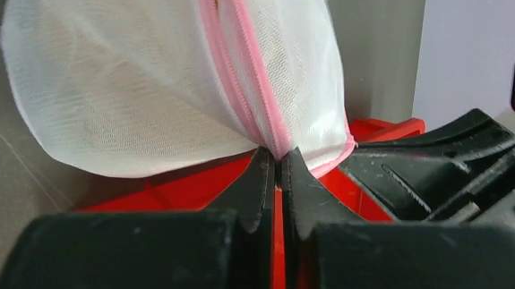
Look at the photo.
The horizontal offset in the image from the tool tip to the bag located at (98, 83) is 4 inches to the left.
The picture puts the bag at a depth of 7 inches.
